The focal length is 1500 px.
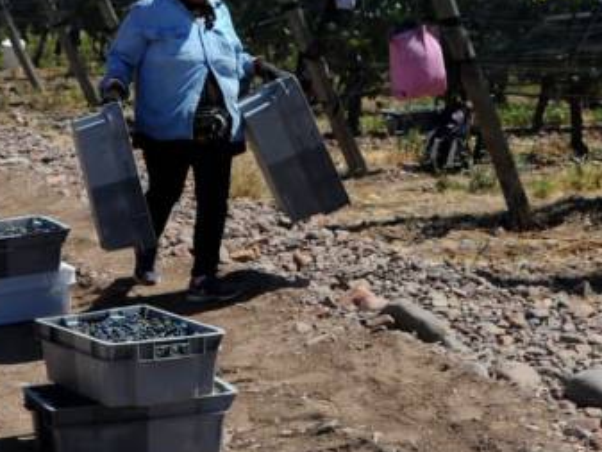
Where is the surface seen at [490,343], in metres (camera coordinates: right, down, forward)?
(0.79, 0.49, 6.31)

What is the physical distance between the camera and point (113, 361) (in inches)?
193

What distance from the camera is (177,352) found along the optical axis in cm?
498

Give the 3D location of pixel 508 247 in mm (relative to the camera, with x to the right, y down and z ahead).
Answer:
(1171, 119, 8539)

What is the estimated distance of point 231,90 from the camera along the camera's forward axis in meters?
6.88

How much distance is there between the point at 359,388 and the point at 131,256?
261cm

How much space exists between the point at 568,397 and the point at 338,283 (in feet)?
6.55

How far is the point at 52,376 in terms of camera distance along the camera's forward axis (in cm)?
536

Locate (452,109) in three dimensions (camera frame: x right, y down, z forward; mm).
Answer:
(1167, -896, 11551)

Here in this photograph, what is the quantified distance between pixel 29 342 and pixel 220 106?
4.49ft

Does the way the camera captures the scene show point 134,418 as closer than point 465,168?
Yes

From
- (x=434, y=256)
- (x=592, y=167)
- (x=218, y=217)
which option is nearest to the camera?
(x=218, y=217)

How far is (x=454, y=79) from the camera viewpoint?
1190 cm

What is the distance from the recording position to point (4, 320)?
22.3 ft

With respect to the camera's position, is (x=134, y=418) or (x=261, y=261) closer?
(x=134, y=418)

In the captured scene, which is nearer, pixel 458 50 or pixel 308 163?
pixel 308 163

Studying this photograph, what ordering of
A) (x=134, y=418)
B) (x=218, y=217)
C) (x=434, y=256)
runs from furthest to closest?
(x=434, y=256), (x=218, y=217), (x=134, y=418)

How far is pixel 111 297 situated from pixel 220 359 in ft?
3.91

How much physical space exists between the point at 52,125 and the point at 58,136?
3.12 ft

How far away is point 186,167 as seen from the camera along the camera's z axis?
7.05m

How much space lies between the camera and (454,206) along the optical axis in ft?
32.5

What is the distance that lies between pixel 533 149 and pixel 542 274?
506cm

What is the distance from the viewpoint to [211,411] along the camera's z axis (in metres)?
5.08
